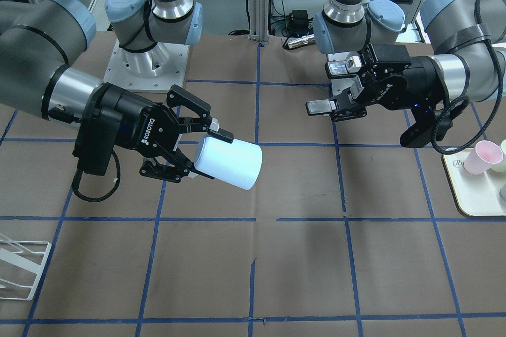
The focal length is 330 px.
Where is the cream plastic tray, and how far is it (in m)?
(472, 194), 0.912 m
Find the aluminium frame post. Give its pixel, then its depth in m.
(259, 9), 1.094 m
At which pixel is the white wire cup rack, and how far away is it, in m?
(30, 256), 0.773 m
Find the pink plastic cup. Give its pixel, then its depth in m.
(485, 153), 0.930 m
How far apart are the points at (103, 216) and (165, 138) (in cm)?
50.6
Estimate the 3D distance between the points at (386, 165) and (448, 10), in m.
0.504
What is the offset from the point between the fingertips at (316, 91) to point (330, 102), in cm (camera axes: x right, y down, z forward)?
2.6, 0.4, 5.2
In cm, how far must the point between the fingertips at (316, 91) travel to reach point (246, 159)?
14.0
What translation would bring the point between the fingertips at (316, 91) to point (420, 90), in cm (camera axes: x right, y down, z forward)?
14.3, -0.3, 0.6
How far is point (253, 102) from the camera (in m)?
1.043
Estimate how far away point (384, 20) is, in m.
0.913
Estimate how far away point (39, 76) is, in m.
0.383
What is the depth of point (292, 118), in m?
1.027
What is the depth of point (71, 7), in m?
0.463
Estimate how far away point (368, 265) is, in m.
0.806
